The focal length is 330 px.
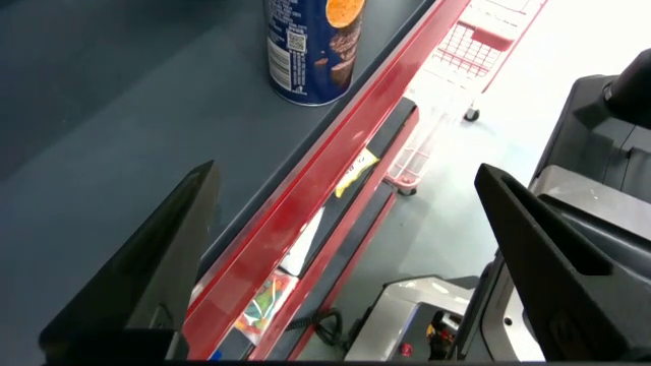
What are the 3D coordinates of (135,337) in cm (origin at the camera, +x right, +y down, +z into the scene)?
(-3.6, 2.8, 6.4)

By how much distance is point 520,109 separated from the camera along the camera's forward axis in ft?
4.999

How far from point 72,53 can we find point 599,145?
581 millimetres

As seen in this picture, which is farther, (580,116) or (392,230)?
(392,230)

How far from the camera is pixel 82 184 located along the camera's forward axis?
213 mm

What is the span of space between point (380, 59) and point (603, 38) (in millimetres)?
2183

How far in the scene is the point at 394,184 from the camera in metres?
1.177

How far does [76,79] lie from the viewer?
255mm

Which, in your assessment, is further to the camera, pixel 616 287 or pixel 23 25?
pixel 23 25

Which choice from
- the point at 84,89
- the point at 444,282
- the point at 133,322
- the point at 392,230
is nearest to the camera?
the point at 133,322

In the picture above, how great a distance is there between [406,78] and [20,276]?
0.313m

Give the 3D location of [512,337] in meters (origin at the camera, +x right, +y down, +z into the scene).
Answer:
(0.183, 0.142, 0.321)

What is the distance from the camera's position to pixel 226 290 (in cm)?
19.8

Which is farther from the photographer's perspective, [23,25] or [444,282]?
[444,282]

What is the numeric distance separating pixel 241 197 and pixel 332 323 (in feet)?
2.904

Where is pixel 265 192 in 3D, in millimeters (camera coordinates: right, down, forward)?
(-37, 2, 215)

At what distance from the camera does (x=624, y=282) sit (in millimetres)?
80

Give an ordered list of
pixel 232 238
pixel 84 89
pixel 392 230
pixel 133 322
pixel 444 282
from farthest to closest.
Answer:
pixel 392 230 > pixel 444 282 > pixel 84 89 > pixel 232 238 > pixel 133 322

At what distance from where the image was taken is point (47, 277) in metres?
0.185

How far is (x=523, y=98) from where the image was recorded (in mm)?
1555

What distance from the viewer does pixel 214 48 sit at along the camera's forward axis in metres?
0.276

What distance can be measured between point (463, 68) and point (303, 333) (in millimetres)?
792

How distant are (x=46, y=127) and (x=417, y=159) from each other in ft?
3.731
